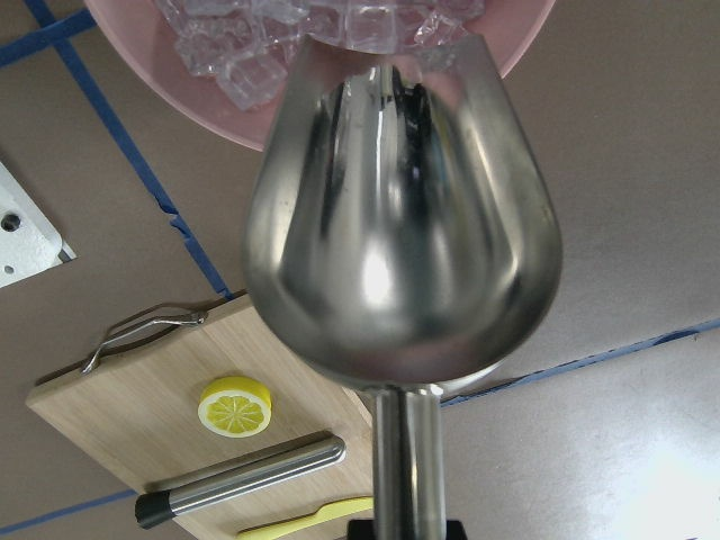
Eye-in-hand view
[request] Tell me the distance from the viewpoint to point 651,105. Answer in m. Use a full sentence.
[reply] The camera is separated from point 651,105 by 0.345 m.
[request] depth from camera for point 362,410
Answer in m. Use a full sentence.
[reply] Relative to the camera, point 362,410 sits at a depth of 0.481 m.
[request] what depth is point 581,321 at
Answer in m. Use a full sentence.
[reply] Relative to the camera, point 581,321 sits at a depth of 0.450 m.
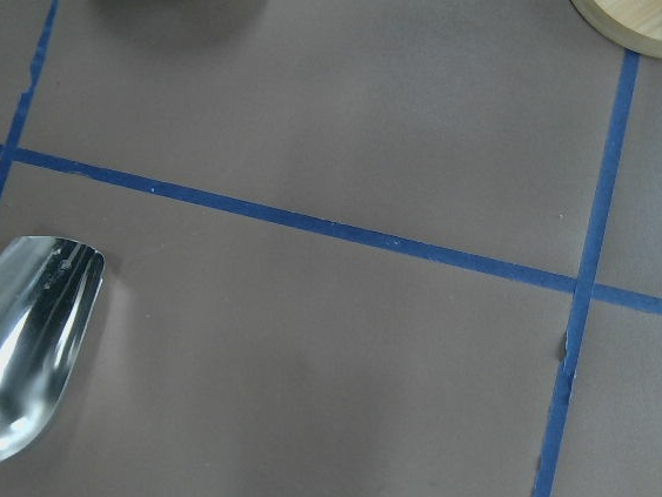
[request] Tell me the distance from the viewpoint to point 126,254. Answer in m. Use a full sentence.
[reply] The camera is separated from point 126,254 by 0.371 m.
[request] depth from camera for point 422,456
Answer in m. Use a full sentence.
[reply] Relative to the camera, point 422,456 sits at a depth of 0.340 m.
[request] what depth is point 40,134 at
Answer in m. Use a full sentence.
[reply] Relative to the camera, point 40,134 sits at a depth of 0.387 m.
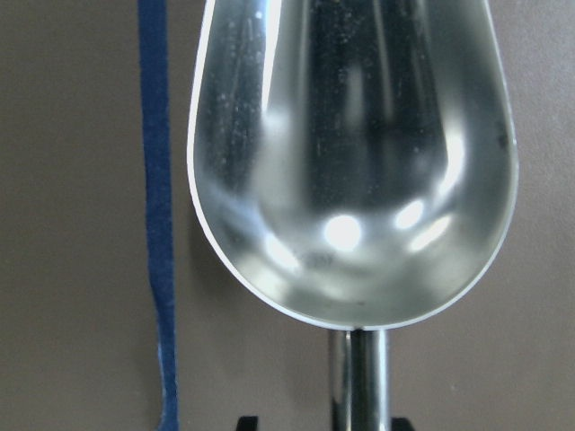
[request] Tell me the distance from the viewpoint to point 376,352. Answer in m. Use a full sentence.
[reply] The camera is separated from point 376,352 by 0.123 m.
[request] depth from camera for point 320,289
Answer in m. Use a full sentence.
[reply] Relative to the camera, point 320,289 sits at a depth of 0.124 m.
[request] what depth is point 431,167 at
Answer in m. Use a full sentence.
[reply] Relative to the camera, point 431,167 sits at a depth of 0.138 m.
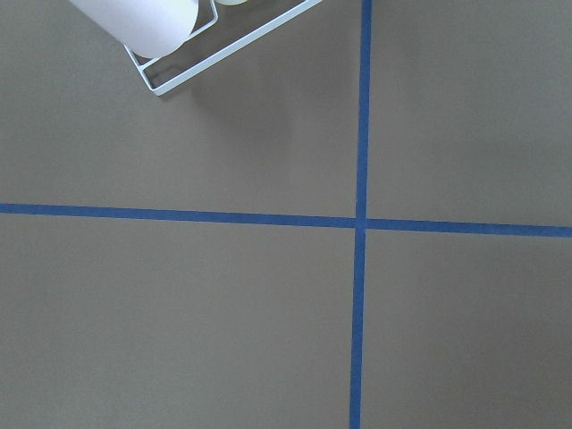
[request] Tell me the distance from the viewpoint to point 284,291. Answer in m. Use a full sentence.
[reply] The camera is separated from point 284,291 by 0.394 m.
[request] depth from camera for point 248,398
Answer in m. Use a full sentence.
[reply] Relative to the camera, point 248,398 sits at a depth of 0.391 m.
[request] what depth is point 414,264 at
Answer in m. Use a full sentence.
[reply] Relative to the camera, point 414,264 sits at a depth of 0.386 m.
